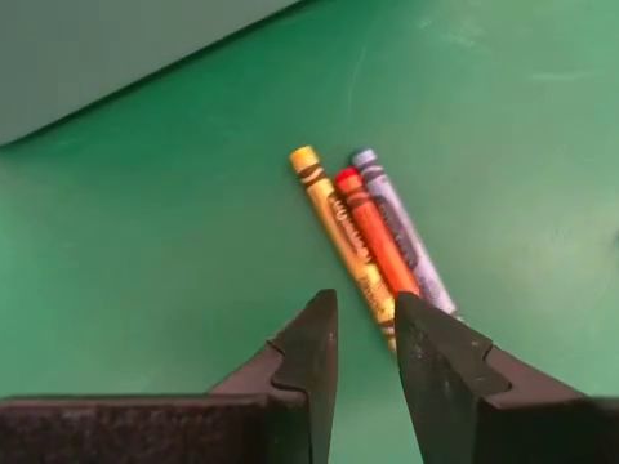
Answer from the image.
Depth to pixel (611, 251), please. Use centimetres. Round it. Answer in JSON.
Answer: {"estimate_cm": 15}
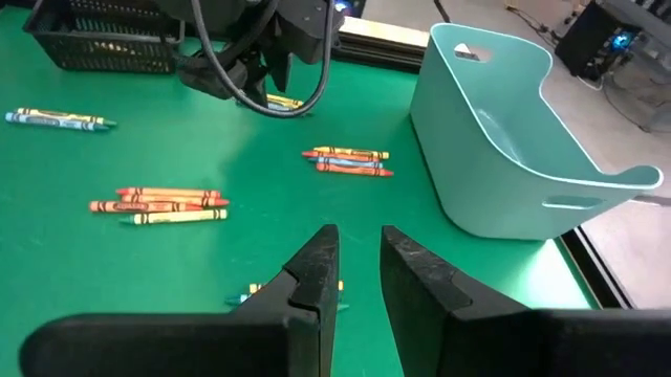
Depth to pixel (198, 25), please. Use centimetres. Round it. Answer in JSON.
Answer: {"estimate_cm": 22}
